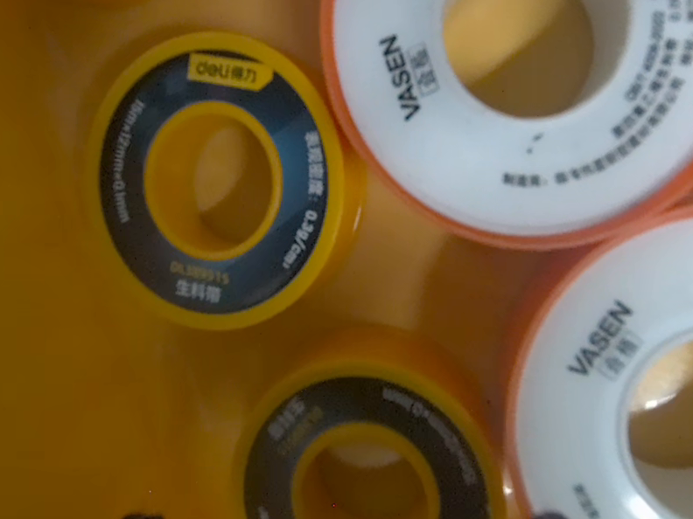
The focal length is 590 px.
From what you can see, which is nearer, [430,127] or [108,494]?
[430,127]

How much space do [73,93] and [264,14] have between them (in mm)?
48

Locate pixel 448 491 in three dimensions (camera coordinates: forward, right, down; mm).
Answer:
(112, 19, 40)

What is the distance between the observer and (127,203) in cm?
11.8

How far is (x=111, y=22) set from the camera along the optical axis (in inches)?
5.10

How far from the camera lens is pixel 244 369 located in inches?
5.35

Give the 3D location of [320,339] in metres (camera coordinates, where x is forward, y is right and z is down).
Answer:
(0.128, -0.006, 0.016)

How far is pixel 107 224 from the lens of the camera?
119 millimetres

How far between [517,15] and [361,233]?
0.173 feet

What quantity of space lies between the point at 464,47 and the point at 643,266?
52 mm

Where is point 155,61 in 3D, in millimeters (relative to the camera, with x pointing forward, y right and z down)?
(113, -37, -37)

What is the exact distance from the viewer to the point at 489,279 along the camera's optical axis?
123 millimetres

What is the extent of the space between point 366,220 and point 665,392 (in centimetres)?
6.9

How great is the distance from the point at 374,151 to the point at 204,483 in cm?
8.4

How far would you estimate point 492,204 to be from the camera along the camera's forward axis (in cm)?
9.6

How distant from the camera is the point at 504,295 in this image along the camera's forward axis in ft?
0.404

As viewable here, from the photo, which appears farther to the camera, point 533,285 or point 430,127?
point 533,285

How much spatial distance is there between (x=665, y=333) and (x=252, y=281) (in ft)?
0.241

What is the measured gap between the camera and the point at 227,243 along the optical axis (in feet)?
0.407

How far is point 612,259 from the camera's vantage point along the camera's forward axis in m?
0.096
